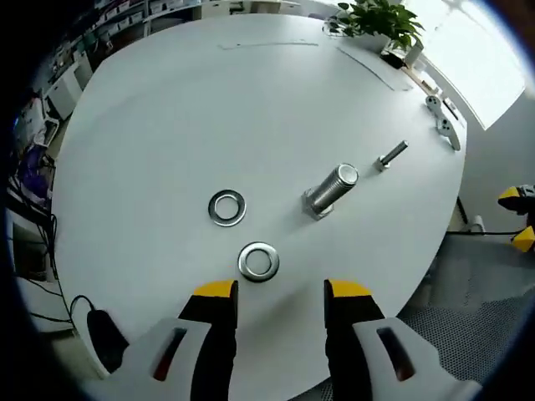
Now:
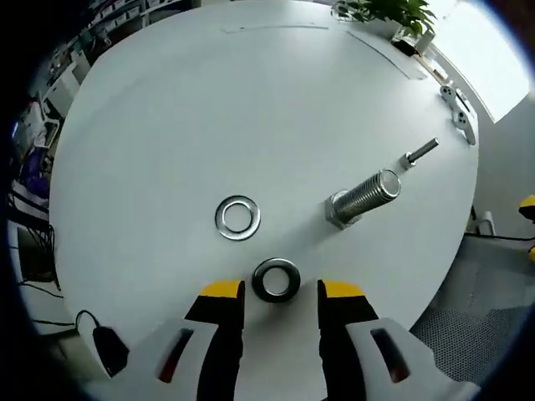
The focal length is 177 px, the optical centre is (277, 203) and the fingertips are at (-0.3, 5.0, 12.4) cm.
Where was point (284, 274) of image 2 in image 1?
[265, 256]
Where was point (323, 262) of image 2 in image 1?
[302, 249]
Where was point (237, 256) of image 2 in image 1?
[226, 240]
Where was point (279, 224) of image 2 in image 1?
[263, 213]
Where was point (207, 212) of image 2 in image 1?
[202, 203]
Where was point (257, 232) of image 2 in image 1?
[243, 220]
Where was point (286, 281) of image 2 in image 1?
[267, 262]
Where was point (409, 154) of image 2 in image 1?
[382, 157]
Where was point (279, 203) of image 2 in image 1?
[263, 196]
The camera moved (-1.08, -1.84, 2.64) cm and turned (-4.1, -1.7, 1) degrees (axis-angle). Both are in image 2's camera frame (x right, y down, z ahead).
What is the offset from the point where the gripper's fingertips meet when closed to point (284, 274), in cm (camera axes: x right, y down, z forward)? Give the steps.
Same point in image 1: (265, 256)
Lens distortion: too large to triangulate
Depth ≈ 13.1 cm
Right of the camera ≈ 0.5 cm
Down from the camera ≈ 5.6 cm
Offset = (right, down, depth) − fingertips = (0.5, 5.6, 13.1) − (-0.3, 5.0, 12.4) = (0.8, 0.6, 0.7) cm
If I closed now, would that point be between the fingertips? maybe
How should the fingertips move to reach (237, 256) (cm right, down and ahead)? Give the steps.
Same point in image 1: (226, 240)
Lens distortion: small
With the camera's turn undone = (226, 240) rotated by (4.1, 1.7, -1) degrees = (233, 228)
Parallax in y = 228 − 256 = -28 px
Pixels from centre = 228 − 203 = 25 px
Depth = (focal length × move down − pixels from centre × move ahead) / parallax = (177 × (-1.84) − 25 × 2.64) / (-28) = (-325.68 − 66) / (-28) = -391.68 / (-28) = 14.0 cm
Right of the camera ≈ -3.3 cm
Down from the camera ≈ 4.4 cm
Offset = (right, down, depth) − fingertips = (-3.3, 4.4, 14.0) − (-0.3, 5.0, 12.4) = (-3.0, -0.6, 1.6) cm
If I closed now, would that point be between the fingertips? no
